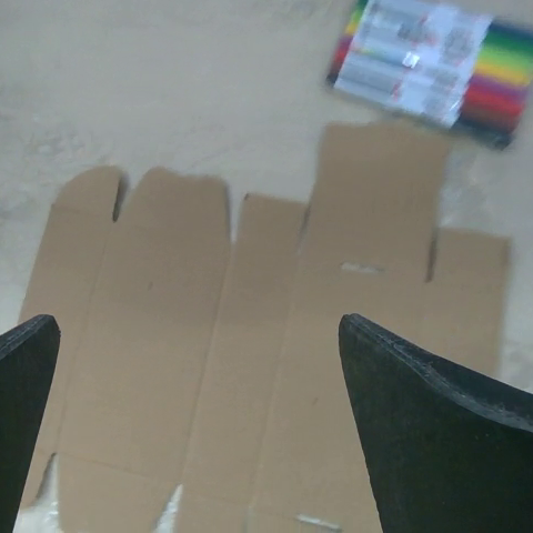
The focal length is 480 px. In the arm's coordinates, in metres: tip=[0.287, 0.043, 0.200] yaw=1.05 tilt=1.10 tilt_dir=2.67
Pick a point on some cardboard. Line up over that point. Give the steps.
Cardboard: pixel (201, 404)
Spot straight below the gripper: (229, 352)
Gap right in the image ≈ -0.020 m
Gap up in the image ≈ -0.036 m
Image right, in the arm's axes = (cos(yaw), sin(yaw)) = (cos(1.05), sin(1.05)) = (0.498, 0.867)
Image up, in the arm's axes = (-sin(yaw), cos(yaw)) = (-0.867, 0.498)
Move = gap right · image right + gap up · image up = -0.020 · (0.498, 0.867) + (-0.036) · (-0.867, 0.498) = (0.021, -0.035) m
Target = tip + move = (0.287, 0.043) + (0.021, -0.035) = (0.308, 0.008) m
Distance to move = √(0.021² + (-0.035)²) = 0.041 m
Lined up already (within 0.02 m)? 0.041 ≥ 0.02, so no
